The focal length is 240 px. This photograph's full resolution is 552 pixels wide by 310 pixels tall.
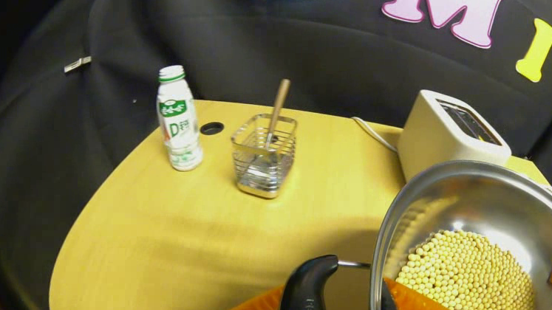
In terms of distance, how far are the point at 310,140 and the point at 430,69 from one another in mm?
437

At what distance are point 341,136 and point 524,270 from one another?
471mm

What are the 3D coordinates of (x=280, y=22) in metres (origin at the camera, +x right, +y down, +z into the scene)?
(-0.017, -0.398, 0.548)

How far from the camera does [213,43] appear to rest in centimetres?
58.7

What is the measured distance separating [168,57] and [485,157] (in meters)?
0.79

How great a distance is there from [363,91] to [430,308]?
26.50 inches

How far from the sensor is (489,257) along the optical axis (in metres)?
0.14

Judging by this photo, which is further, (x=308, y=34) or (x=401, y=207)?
(x=308, y=34)

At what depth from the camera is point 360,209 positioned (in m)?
0.35

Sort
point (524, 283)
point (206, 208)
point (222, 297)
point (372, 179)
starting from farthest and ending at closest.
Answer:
point (372, 179), point (206, 208), point (222, 297), point (524, 283)

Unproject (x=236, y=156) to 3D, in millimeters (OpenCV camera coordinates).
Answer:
(-58, 1, 343)

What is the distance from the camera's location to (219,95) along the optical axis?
68.9 cm

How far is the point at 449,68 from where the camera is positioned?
522 millimetres

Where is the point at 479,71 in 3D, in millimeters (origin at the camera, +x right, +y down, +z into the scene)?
(581, -319, 489)

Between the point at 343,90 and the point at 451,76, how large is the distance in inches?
13.21

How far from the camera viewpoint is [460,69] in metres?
0.51

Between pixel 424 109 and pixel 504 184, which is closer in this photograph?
pixel 504 184

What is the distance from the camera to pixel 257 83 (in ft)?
2.19

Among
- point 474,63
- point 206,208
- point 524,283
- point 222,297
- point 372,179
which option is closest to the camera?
point 524,283

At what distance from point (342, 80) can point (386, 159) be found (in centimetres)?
31.3

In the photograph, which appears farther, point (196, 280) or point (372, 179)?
point (372, 179)

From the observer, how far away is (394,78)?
599 millimetres

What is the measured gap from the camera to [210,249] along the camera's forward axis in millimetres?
288
